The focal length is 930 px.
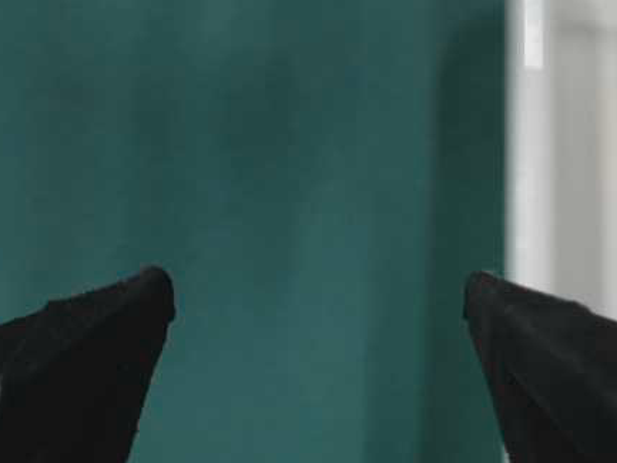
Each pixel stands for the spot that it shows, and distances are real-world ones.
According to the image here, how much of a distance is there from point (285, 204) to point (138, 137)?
4.5cm

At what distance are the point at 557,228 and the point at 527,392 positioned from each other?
0.478 ft

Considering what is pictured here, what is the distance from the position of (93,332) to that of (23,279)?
0.140 m

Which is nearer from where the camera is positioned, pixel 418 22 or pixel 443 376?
pixel 443 376

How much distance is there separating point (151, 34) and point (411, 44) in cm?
7.7

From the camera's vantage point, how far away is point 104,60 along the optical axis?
0.268 metres

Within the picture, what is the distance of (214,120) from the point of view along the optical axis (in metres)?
0.267

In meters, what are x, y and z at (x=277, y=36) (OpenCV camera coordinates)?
(-0.009, -0.058, 0.276)

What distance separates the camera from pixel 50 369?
4.06 inches

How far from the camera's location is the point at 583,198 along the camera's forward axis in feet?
0.887

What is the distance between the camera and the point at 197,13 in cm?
27.6

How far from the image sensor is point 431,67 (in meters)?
0.279

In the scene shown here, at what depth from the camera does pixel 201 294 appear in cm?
25.3

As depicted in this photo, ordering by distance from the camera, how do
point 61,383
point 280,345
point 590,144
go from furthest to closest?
point 590,144
point 280,345
point 61,383

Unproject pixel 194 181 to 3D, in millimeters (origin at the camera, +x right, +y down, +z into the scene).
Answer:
(-32, -14, 261)

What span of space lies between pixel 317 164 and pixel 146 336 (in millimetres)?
133

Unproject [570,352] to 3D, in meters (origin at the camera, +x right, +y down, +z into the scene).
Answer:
(0.031, 0.014, 0.107)

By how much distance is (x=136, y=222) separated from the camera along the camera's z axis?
0.256 meters

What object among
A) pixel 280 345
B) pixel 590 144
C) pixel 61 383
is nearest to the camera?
pixel 61 383

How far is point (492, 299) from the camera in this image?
139 mm

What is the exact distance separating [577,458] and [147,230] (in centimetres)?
15.8

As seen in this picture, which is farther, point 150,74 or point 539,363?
point 150,74
